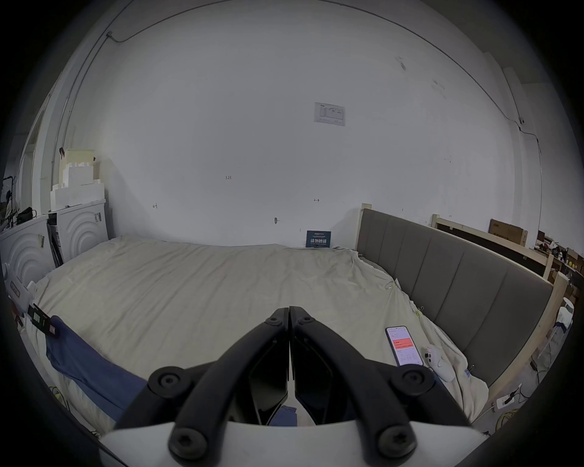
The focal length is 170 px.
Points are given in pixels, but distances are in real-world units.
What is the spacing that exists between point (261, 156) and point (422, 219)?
1437mm

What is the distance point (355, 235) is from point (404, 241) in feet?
1.995

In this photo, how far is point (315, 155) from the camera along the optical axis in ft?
3.539

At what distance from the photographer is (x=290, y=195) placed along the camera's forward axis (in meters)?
1.136

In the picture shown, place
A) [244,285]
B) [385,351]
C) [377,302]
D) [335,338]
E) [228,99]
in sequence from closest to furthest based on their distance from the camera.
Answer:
1. [335,338]
2. [385,351]
3. [377,302]
4. [244,285]
5. [228,99]

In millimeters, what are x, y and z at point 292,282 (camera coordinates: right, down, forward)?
(2, 204, 713)

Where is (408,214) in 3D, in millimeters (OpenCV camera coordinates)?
(981, -165, 1236)

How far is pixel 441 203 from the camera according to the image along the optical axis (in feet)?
4.045

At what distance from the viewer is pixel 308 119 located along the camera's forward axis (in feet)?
3.303

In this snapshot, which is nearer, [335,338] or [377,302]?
[335,338]

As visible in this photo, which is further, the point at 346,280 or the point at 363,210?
the point at 363,210

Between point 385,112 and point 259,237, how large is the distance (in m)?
1.389

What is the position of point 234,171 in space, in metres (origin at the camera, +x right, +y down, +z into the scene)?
(-0.382, -0.417, 1.066)

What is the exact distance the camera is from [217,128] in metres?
0.972

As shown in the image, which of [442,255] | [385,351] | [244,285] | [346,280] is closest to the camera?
[385,351]

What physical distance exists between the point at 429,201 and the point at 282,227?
1.321 m

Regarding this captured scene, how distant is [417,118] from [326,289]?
62.84 inches

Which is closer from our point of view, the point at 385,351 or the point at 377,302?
the point at 385,351

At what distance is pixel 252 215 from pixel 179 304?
77.3 centimetres

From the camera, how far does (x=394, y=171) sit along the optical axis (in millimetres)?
1139

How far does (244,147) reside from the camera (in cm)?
102.9

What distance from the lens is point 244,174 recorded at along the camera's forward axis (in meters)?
1.075

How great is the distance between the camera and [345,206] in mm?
1184
